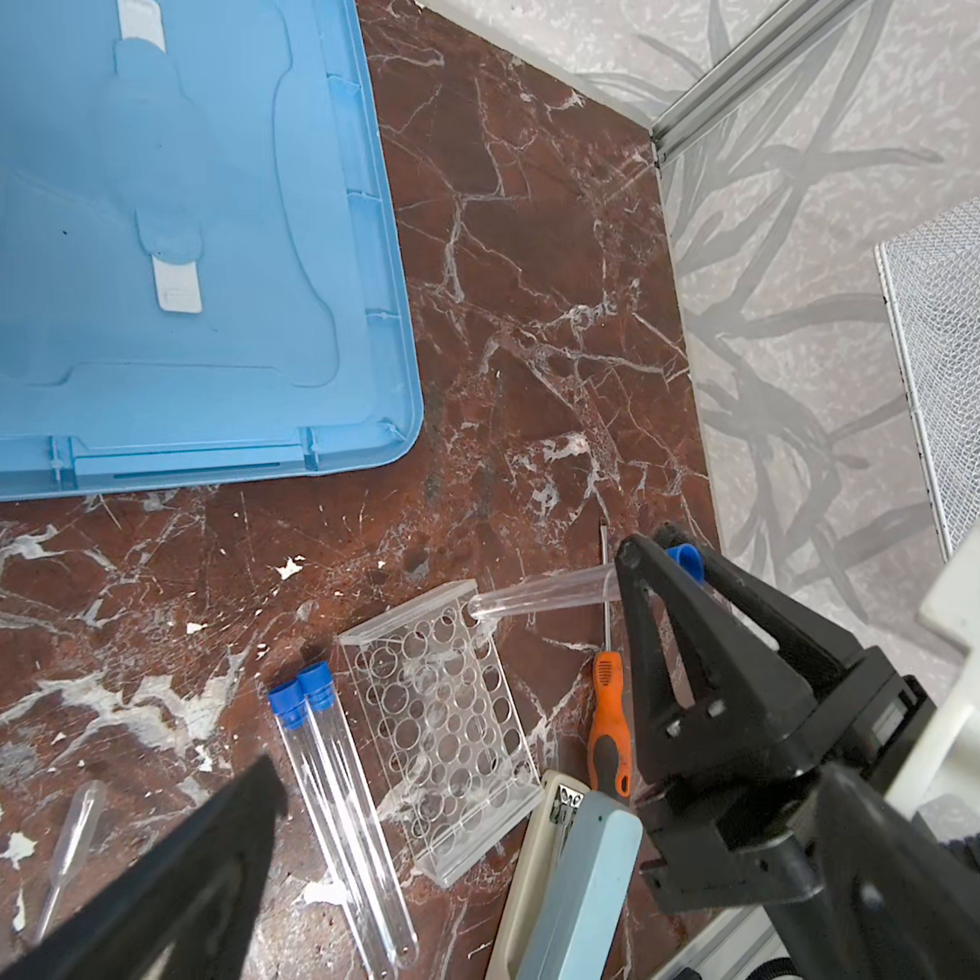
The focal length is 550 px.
the rack located at (x=440, y=729) lateral position vs fingertips ... Left by 0.059 meters
the tube located at (x=542, y=594) forward offset from the jaw tips along the gripper's pointing direction ... 0.265 meters
depth reading for the rack located at (x=440, y=729) ... 0.335 meters
